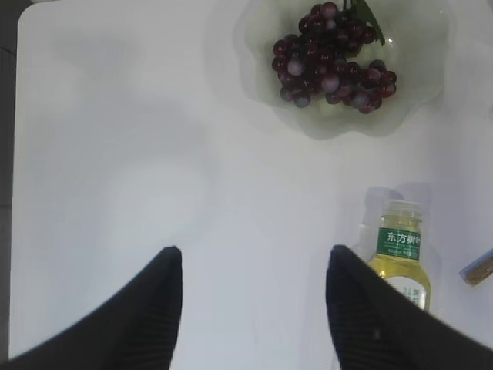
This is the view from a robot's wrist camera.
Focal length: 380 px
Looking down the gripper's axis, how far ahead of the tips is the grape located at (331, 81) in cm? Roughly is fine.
29 cm
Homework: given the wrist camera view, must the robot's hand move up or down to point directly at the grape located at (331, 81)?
up
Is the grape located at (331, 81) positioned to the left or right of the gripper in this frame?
right
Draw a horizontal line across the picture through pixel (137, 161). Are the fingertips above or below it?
below
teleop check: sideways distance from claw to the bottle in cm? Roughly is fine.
14 cm to the right
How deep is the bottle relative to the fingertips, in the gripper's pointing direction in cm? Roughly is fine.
22 cm
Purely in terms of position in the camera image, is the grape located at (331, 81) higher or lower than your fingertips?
higher
